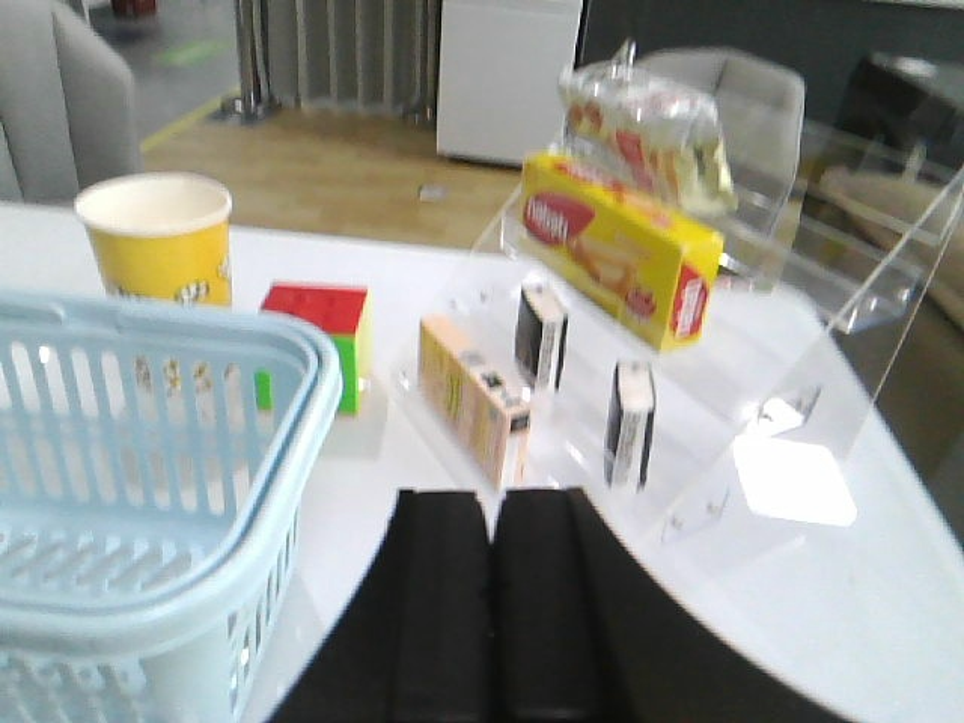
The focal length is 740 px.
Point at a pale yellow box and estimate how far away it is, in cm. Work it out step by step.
Position in the image: (643, 259)
Edges: (588, 295), (640, 193)
Size in the image = sqrt((640 - 588)^2 + (295 - 193)^2) = 114 px
Actual size: about 8.6 cm
Depth = focal length * actual size / size in the image = 740 * 8.6 / 114 = 55.8 cm
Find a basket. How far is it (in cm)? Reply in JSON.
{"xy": [166, 428], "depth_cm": 48.6}
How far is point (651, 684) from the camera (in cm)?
7.0
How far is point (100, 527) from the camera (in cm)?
52.9
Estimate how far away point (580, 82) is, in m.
0.57
